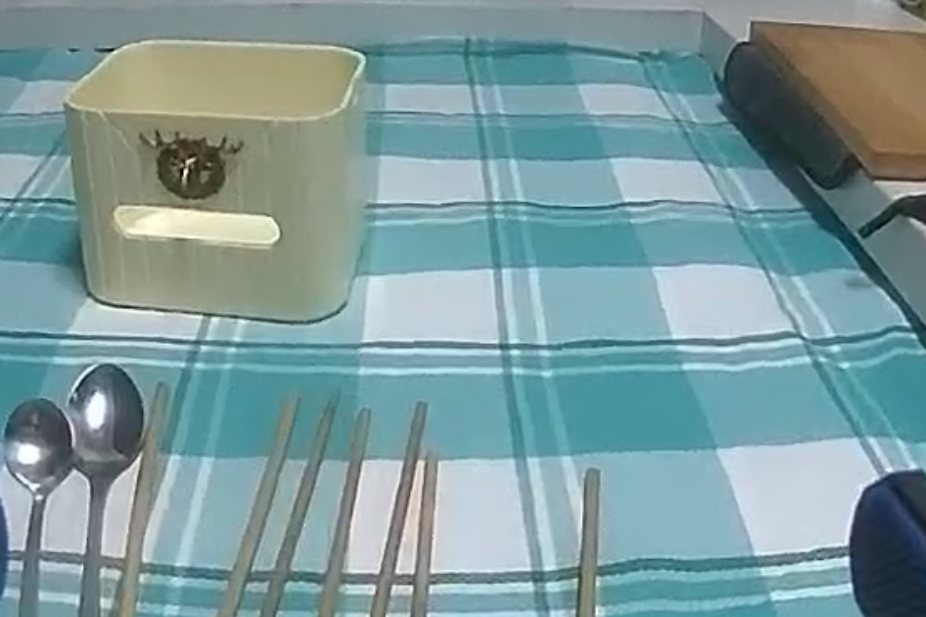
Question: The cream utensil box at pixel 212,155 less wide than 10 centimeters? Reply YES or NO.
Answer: NO.

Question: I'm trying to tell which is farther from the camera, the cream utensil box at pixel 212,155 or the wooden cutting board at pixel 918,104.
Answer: wooden cutting board

